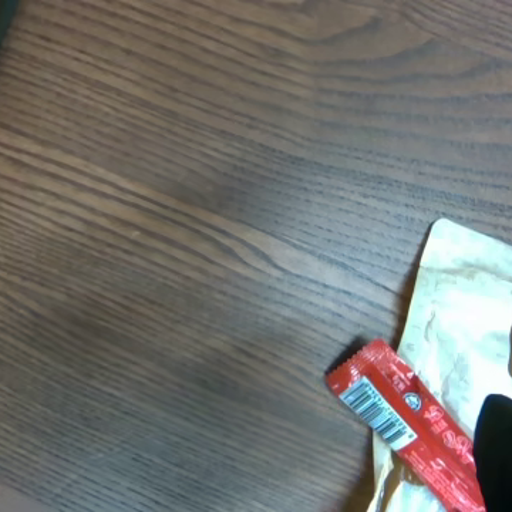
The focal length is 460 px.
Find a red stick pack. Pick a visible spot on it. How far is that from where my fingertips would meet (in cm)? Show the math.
Where the fingertips would meet: pixel (220, 421), depth ≈ 9.5 cm
Red stick pack: pixel (408, 427), depth ≈ 19.9 cm
Forward = object depth − fingertip depth = 19.9 − 9.5 = 10.4 cm
Right of the fingertips ≈ 8.1 cm
Down from the fingertips ≈ 4.0 cm
Total distance = √(forward² + right² + down²) = √(10.4² + 8.1² + 4.0²) = 13.8 cm
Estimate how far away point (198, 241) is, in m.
0.224
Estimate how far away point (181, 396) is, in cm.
22.0
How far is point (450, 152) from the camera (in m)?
0.224
